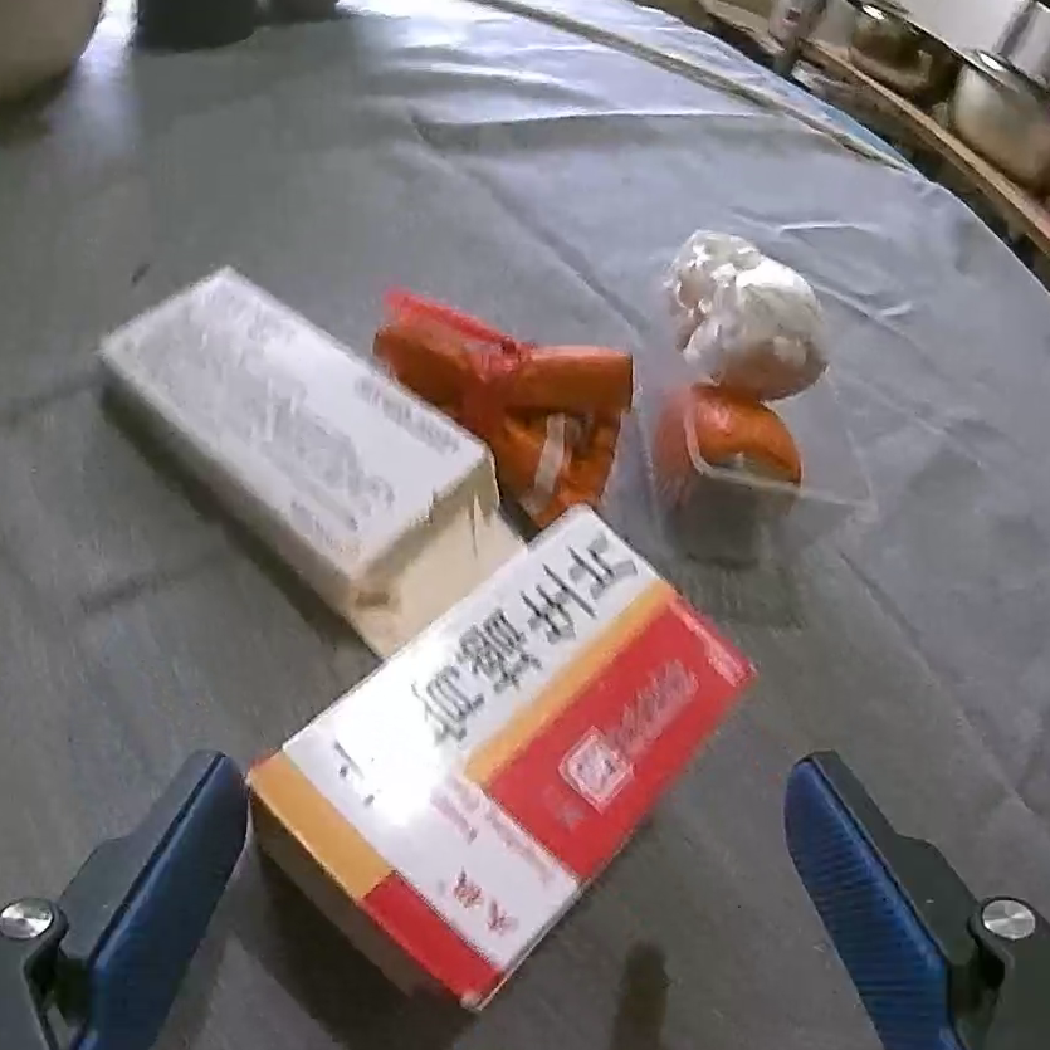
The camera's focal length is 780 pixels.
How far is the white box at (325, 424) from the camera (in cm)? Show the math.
True size ≈ 5.0 cm
Edge pixels: (237, 521), (378, 368)
Size in pixels = √((378 − 237)² + (521 − 368)²) = 208 px
Distance from the camera = focal length × true size ÷ size in pixels = 780 × 5.0 ÷ 208 = 18.8 cm
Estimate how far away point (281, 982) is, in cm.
12.5
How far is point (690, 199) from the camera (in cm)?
33.9
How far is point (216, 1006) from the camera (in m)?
0.119
